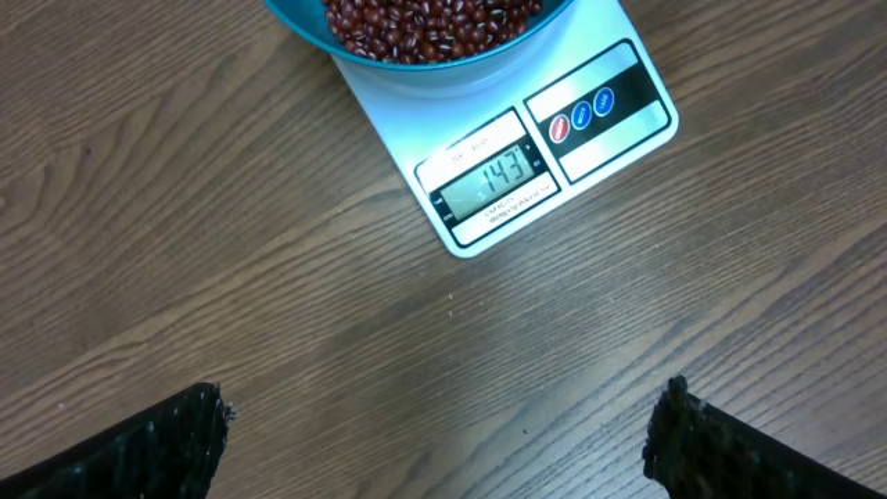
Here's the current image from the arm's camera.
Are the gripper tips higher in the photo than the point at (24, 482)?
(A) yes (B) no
(A)
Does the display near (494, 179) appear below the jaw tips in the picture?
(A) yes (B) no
(B)
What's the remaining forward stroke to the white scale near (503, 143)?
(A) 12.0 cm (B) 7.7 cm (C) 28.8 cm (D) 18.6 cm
(D)
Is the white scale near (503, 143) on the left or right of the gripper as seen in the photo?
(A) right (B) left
(A)
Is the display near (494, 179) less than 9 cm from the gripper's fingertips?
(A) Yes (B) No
(B)
